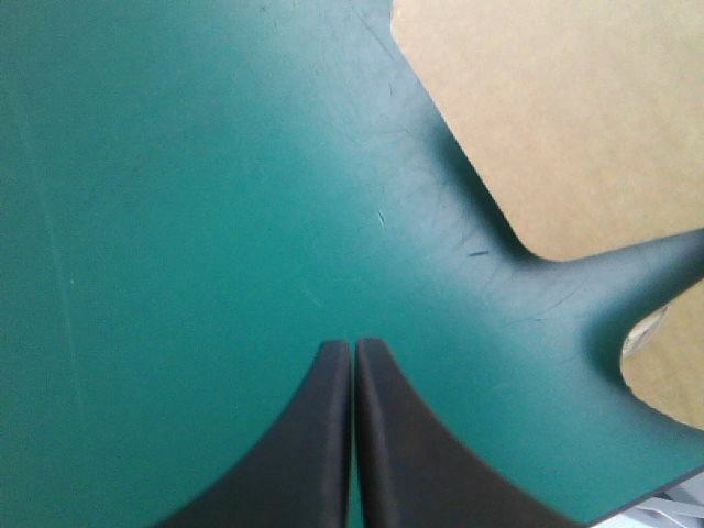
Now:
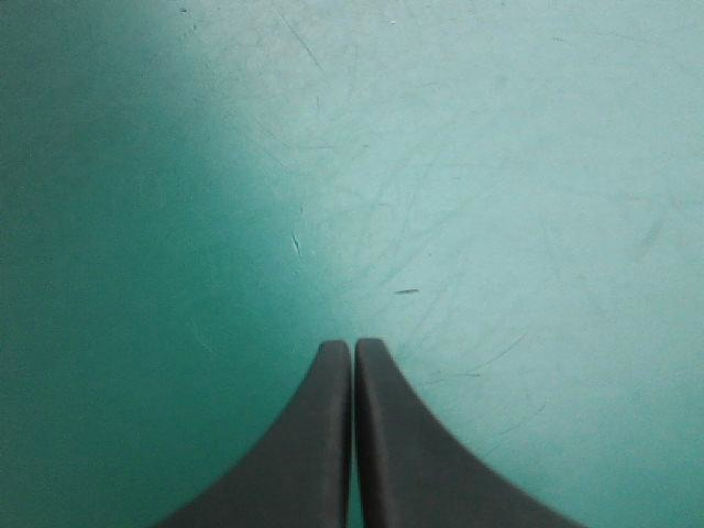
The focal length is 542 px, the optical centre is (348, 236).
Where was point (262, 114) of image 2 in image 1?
[342, 104]
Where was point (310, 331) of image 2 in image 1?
[398, 290]
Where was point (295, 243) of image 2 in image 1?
[380, 217]
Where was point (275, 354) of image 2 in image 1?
[371, 309]
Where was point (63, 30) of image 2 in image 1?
[160, 35]
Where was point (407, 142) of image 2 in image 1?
[472, 121]
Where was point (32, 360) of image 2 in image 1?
[181, 319]
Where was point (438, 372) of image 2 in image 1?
[506, 318]
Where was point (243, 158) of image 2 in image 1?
[330, 145]
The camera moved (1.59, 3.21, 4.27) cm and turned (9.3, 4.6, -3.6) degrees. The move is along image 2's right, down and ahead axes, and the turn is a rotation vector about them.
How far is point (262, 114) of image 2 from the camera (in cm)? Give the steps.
In image 1: (342, 104)
Lens distortion: small
Corrected for the turn = (342, 104) rotated by (-9.3, -4.6, 3.6) degrees = (304, 193)
Disparity in y = 193 - 114 = 79 px
Pixels from centre = 193 - 236 = -43 px
Depth = (focal length × move down - pixels from centre × move ahead) / disparity = (542 × 3.21 - (-43) × 4.27) / 79 = (1739.82 - (-183.61)) / 79 = 1923.43 / 79 = 24.3 cm
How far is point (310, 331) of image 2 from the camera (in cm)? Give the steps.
In image 1: (398, 290)
Lens distortion: small
Corrected for the turn = (398, 290) rotated by (-9.3, -4.6, 3.6) degrees = (349, 382)
Disparity in y = 382 - 331 = 51 px
Pixels from centre = 382 - 236 = 146 px
Depth = (focal length × move down - pixels from centre × move ahead) / disparity = (542 × 3.21 - 146 × 4.27) / 51 = (1739.82 - 623.42) / 51 = 1116.4 / 51 = 21.9 cm
